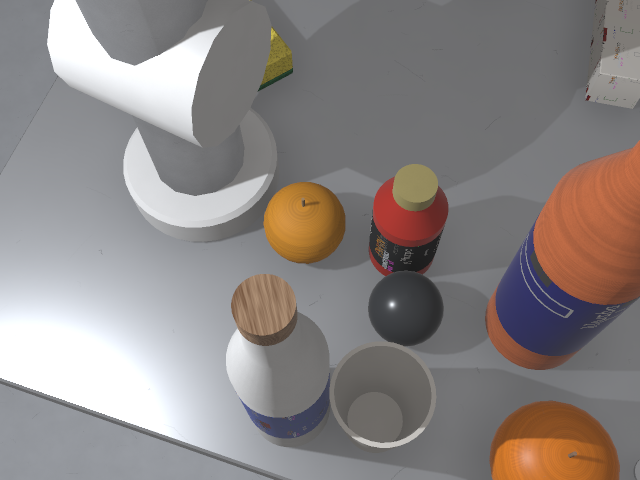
> Determine whether point (597, 266) is positioned at a distance of less than 600mm from the camera. (Y/N)
Y
> Determine whether the bottle located at (278, 362) is positioned at a distance of less than 800mm from the camera. (Y/N)
Y
> Determine whether the ball located at (405, 308) is positioned at a distance of less than 200mm from the camera. (Y/N)
N
> Determine whether the cup located at (382, 396) is positioned at a distance of less than 700mm from the camera. (Y/N)
Y
